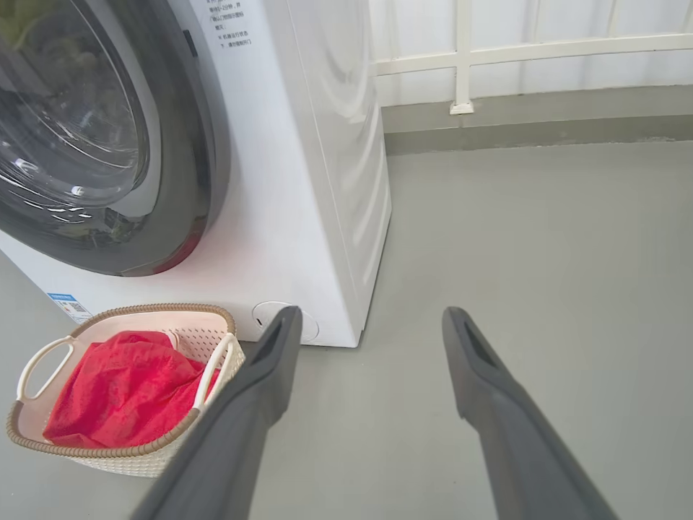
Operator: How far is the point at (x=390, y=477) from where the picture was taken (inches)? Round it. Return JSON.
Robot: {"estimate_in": 16}
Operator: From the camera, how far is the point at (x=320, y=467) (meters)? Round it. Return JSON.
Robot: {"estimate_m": 0.43}
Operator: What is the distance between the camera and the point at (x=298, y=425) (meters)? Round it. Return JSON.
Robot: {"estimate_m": 0.48}
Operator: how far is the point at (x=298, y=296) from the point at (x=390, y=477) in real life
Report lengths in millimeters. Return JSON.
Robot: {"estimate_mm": 245}
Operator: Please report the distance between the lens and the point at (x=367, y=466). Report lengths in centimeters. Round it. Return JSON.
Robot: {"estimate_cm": 42}
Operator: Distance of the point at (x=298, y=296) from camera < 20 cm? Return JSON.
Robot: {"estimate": false}
